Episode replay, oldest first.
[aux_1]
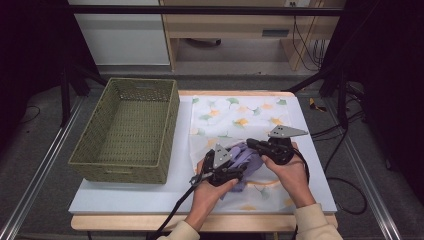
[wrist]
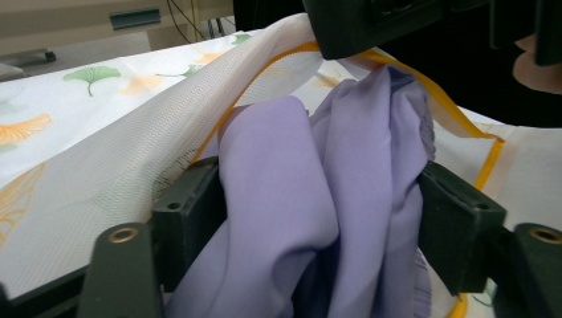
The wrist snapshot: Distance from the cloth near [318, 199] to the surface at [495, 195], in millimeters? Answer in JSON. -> {"value_mm": 212}
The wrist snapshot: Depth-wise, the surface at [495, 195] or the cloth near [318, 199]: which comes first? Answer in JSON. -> {"value": "cloth near [318, 199]"}
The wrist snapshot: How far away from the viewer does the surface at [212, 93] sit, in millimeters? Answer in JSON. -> {"value_mm": 100}
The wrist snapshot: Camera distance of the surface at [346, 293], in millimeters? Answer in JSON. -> {"value_mm": 65}
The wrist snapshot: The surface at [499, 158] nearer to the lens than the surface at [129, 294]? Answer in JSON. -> {"value": false}
